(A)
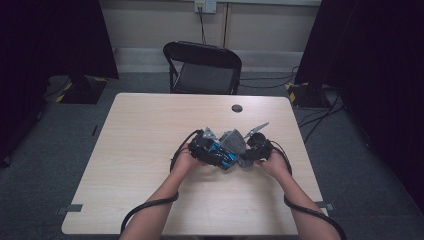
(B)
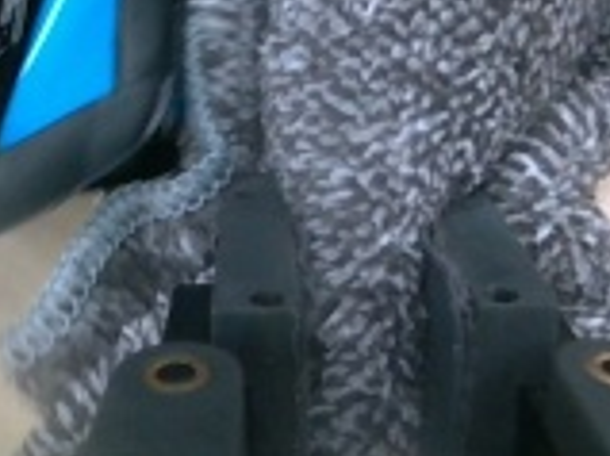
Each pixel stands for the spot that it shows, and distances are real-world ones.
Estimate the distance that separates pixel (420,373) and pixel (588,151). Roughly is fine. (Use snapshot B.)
About 29 millimeters.

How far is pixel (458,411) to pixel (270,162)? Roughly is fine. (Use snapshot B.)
About 29 millimeters.

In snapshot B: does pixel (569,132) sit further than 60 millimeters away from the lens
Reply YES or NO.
YES.

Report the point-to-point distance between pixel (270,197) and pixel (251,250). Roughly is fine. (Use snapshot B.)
About 9 millimeters.

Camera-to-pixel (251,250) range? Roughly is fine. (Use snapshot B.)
About 74 millimeters.

